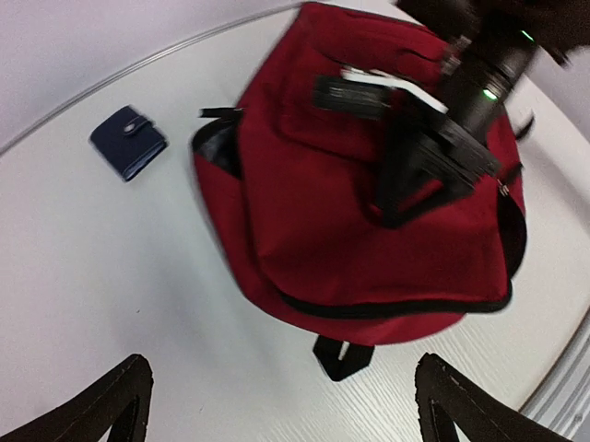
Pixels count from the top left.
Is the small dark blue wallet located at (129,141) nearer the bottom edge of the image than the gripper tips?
No.
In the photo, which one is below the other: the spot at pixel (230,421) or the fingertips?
The spot at pixel (230,421).
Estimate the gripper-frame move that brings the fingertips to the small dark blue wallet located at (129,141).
Left by 20.2 centimetres / up by 1.8 centimetres / forward by 30.1 centimetres.
